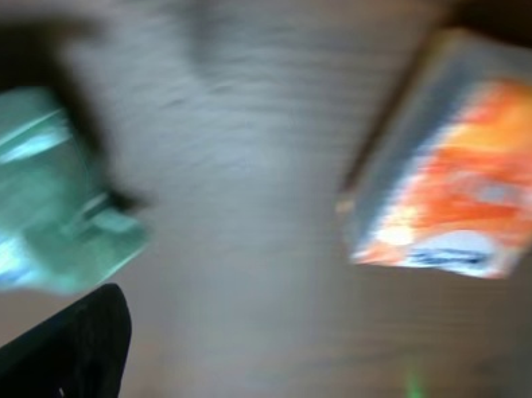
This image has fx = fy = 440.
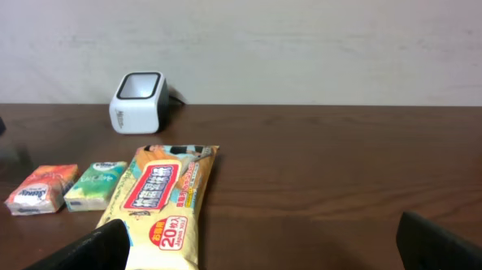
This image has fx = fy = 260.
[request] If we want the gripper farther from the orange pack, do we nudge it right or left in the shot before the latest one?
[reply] left
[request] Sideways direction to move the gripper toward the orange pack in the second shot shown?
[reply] left
